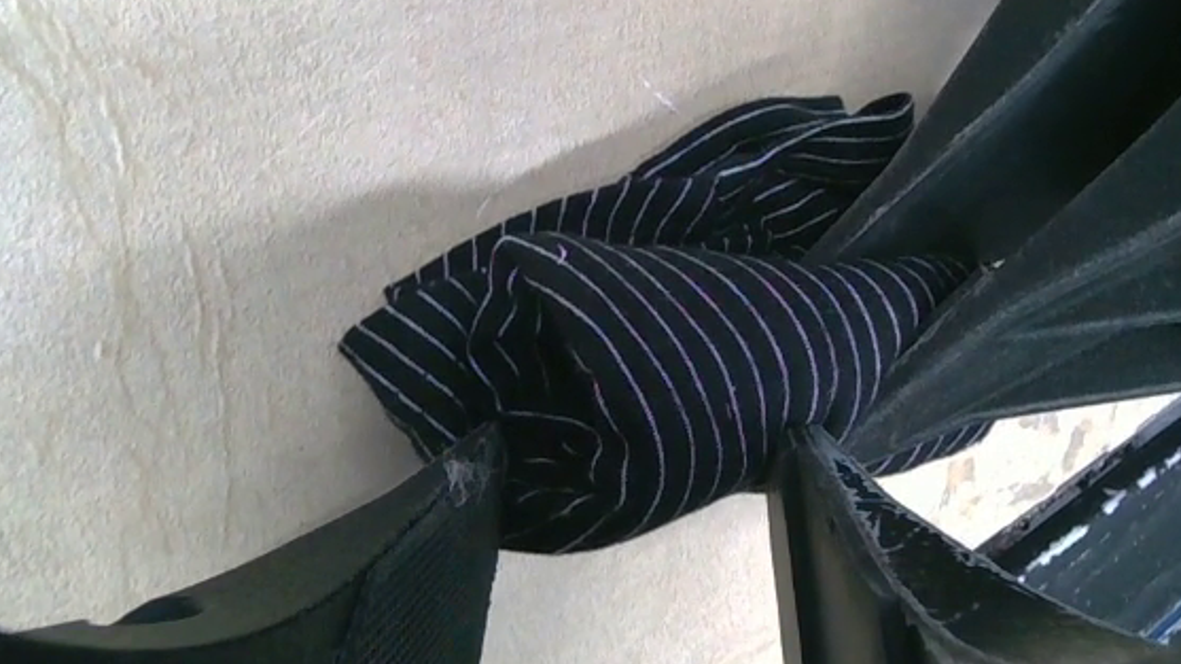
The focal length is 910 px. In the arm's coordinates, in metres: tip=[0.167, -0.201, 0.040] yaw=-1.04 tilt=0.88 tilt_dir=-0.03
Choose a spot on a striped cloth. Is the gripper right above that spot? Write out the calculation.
Striped cloth: at (626, 325)
Where the gripper would land: (657, 445)
Error right in the image ≈ -0.009 m
Error up in the image ≈ 0.020 m
Image right, in the arm's axes = (cos(yaw), sin(yaw)) = (cos(-1.04), sin(-1.04)) = (0.506, -0.862)
Image up, in the arm's axes = (-sin(yaw), cos(yaw)) = (0.862, 0.506)
Move = error right × image right + error up × image up = -0.009 × (0.506, -0.862) + 0.020 × (0.862, 0.506) = (0.013, 0.018) m
New position = tip + move = (0.167, -0.201) + (0.013, 0.018) = (0.180, -0.183) m
Distance to move = √(0.013² + 0.018²) = 0.022 m
Lined up (within 0.02 m)? 0.022 ≥ 0.02, so no
